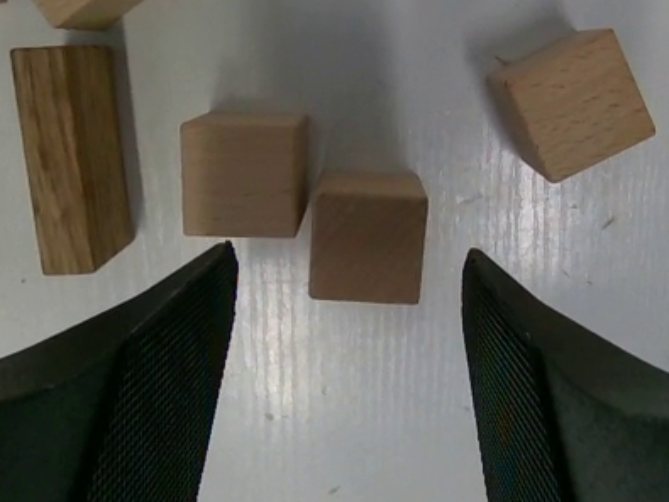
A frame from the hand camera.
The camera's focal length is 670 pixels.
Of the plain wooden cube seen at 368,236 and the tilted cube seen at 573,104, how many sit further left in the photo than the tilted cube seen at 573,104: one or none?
One
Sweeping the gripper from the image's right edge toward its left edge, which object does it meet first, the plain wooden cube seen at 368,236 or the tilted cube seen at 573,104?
The tilted cube
